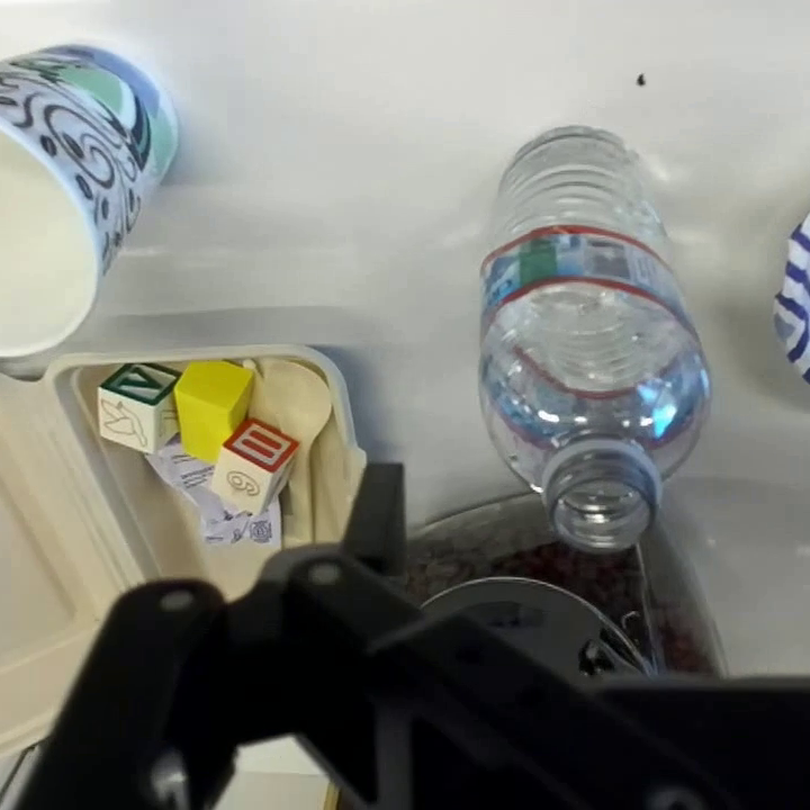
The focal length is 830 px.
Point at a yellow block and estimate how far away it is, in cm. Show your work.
Location: (214, 386)
Edge pixels: (175, 397), (243, 420)
Apparent size = sqrt((243 - 175)**2 + (420 - 397)**2) = 72 px
True size ~ 3.2 cm
Depth = focal length * true size / apparent size = 830 * 3.2 / 72 = 36.9 cm
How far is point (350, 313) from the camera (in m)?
0.38
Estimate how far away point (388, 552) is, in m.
0.13
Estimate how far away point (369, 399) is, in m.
0.41
